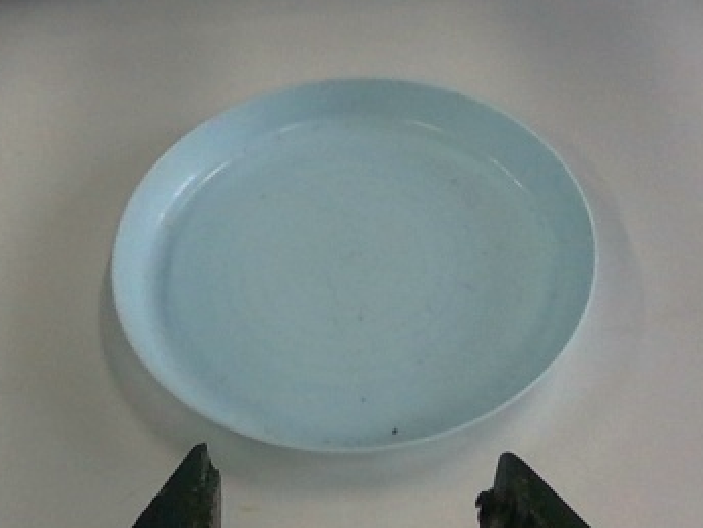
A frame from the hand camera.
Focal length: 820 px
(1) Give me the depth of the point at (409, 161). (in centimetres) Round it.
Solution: 37
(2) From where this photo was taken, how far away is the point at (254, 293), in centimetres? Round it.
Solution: 33
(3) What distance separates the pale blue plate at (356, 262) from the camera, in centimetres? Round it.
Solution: 33
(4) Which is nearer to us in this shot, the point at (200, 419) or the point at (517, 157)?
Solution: point at (200, 419)
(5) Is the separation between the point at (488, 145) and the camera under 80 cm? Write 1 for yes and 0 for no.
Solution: 1
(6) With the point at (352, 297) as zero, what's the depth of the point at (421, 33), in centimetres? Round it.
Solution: 11
